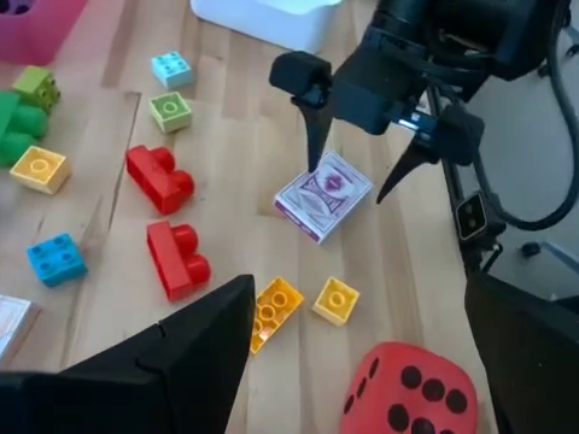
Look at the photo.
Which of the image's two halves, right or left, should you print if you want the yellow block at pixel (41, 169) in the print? left
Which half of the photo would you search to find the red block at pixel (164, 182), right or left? left
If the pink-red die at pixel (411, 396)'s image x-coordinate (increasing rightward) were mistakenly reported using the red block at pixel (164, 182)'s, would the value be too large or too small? too small
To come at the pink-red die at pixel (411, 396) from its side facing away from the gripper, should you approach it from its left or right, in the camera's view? right
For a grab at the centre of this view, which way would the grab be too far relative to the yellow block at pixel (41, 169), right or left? right
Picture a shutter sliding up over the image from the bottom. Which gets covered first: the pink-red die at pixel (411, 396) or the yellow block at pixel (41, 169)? the pink-red die
